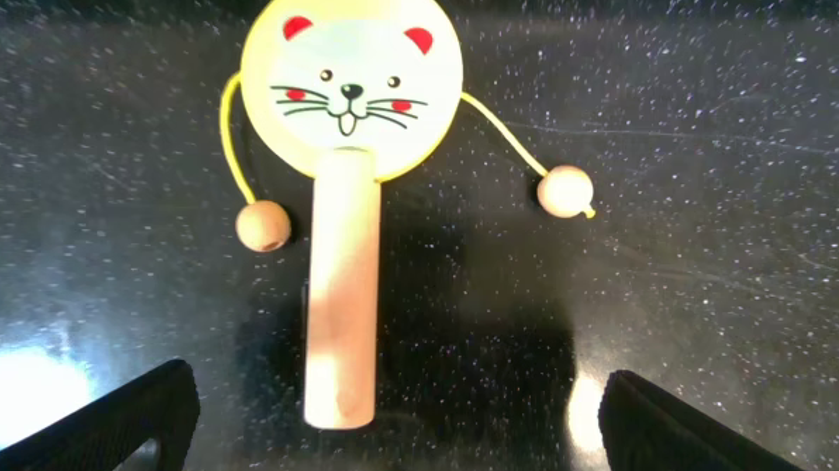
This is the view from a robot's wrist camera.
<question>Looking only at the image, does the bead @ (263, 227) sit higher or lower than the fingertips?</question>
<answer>In the image, the bead @ (263, 227) appears higher than the fingertips.</answer>
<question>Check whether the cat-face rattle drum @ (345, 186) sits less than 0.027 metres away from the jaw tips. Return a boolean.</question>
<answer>false</answer>
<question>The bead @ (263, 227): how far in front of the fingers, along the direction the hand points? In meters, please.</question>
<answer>0.025 metres.</answer>
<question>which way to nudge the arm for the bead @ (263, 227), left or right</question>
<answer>Easy: left.</answer>
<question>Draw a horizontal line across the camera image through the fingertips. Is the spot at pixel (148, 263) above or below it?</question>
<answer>In the camera image, the spot at pixel (148, 263) is above the fingertips.</answer>
